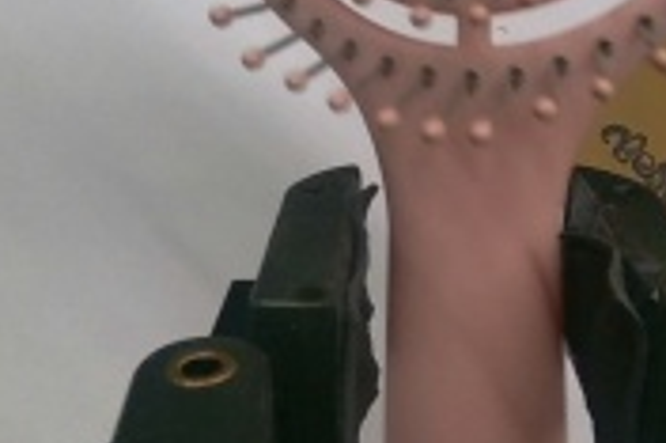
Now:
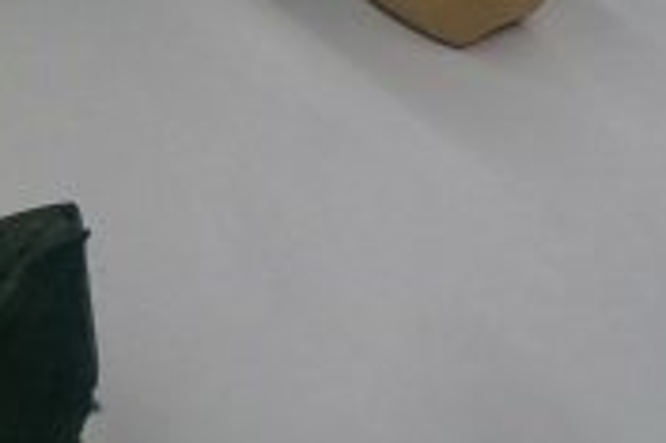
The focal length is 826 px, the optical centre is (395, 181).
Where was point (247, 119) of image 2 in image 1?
hidden
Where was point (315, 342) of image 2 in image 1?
out of view
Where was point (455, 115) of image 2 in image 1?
out of view
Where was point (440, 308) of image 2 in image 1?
out of view
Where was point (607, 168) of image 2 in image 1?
out of view
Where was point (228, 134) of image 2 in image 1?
hidden
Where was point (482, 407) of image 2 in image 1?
out of view
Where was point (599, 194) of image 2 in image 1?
out of view
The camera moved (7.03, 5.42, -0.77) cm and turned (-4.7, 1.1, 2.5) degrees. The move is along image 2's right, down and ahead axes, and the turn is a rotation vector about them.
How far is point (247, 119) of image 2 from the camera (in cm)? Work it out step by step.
Same point in image 1: hidden, so can't triangulate
Estimated depth ≈ 20.9 cm
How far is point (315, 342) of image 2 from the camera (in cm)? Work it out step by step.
Same point in image 1: out of view, so can't triangulate
Estimated depth ≈ 16.6 cm
